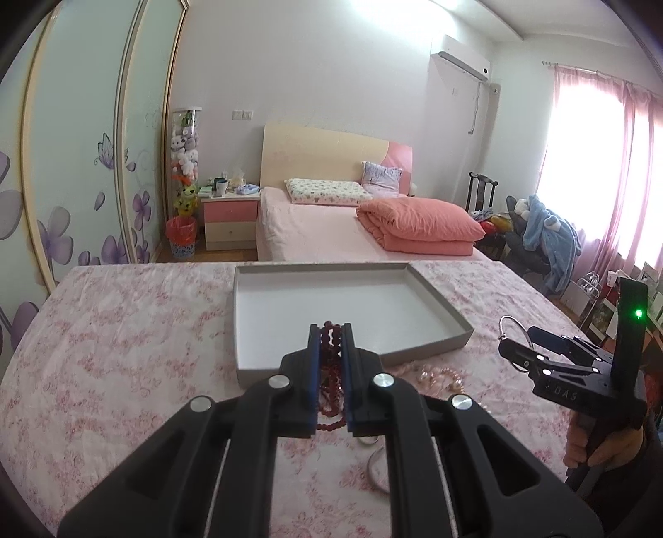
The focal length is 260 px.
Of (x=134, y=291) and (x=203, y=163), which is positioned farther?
(x=203, y=163)

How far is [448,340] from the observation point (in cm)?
31.1

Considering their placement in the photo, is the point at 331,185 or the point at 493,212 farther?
the point at 493,212

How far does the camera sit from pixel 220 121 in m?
1.73

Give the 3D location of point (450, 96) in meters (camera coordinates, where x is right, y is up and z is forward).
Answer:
(1.346, 1.958, 2.141)

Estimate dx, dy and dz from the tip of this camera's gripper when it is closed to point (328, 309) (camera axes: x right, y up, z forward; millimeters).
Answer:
(-3, -25, 253)

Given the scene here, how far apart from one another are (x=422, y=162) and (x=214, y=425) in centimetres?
291.3

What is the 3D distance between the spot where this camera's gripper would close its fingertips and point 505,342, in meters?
0.17

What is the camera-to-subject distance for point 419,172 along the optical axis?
8.356ft

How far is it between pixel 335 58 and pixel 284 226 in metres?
1.68

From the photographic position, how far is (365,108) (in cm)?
202.8

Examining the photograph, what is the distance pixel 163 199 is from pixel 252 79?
1.28 meters

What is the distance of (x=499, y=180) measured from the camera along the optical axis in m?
2.41

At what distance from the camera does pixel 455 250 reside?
142.5 centimetres

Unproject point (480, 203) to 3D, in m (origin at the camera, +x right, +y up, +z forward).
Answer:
(1.661, 0.736, 2.400)

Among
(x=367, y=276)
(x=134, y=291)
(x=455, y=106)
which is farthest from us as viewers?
(x=455, y=106)

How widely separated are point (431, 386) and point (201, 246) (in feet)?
6.95

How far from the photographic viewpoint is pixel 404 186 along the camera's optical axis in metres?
2.42

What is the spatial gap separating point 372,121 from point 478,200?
4.641 ft

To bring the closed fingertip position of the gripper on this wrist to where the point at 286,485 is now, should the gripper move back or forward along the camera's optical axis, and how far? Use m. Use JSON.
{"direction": "forward", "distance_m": 0.028}

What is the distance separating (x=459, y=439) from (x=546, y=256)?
2.19 meters

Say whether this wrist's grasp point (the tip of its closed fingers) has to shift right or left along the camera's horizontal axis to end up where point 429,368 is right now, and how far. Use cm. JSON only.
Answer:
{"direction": "right", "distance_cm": 12.6}

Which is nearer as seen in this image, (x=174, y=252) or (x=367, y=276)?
(x=367, y=276)

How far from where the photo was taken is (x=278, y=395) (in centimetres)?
6.9

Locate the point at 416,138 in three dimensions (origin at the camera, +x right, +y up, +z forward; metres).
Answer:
(0.902, 1.392, 2.324)

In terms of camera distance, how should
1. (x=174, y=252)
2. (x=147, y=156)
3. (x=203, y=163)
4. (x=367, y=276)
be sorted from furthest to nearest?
(x=203, y=163) → (x=174, y=252) → (x=147, y=156) → (x=367, y=276)

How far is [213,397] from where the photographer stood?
0.22 metres
